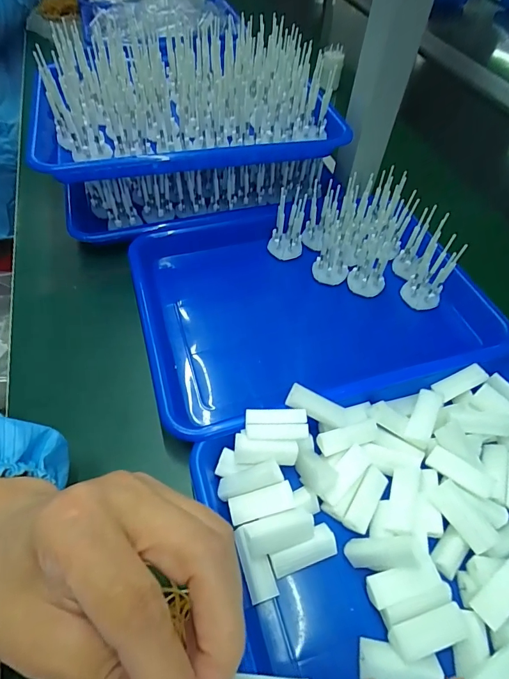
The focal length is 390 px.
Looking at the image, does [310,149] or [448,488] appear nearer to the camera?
[448,488]

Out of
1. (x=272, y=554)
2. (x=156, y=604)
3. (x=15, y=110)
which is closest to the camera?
(x=156, y=604)

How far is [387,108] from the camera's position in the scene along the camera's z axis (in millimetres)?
434

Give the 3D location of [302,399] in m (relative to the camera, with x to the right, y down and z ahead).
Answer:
(0.037, 0.046, 0.301)

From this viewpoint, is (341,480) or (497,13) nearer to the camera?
(341,480)

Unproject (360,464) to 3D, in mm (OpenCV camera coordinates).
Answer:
(79, 94, 294)

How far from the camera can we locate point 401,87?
420mm

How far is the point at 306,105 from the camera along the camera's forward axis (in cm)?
44.2

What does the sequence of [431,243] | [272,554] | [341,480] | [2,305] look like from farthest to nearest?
[2,305]
[431,243]
[341,480]
[272,554]

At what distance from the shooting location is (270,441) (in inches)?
11.25

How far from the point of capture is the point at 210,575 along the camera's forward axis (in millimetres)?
130

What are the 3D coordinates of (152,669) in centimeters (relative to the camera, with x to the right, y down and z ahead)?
(-2.9, 9.2, 11.0)

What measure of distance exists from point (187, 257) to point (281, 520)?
30.3 centimetres

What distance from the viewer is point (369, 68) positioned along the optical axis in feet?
1.33

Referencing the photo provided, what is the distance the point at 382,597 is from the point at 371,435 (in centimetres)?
10.6

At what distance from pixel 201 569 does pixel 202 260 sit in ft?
1.22

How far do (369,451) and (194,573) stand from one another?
0.20 metres

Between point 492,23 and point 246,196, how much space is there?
1257mm

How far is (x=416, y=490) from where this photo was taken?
28.9 cm

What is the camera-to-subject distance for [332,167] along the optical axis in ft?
1.72

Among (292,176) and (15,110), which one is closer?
(292,176)

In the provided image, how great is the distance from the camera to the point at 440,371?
0.34 m

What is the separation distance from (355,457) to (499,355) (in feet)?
0.57
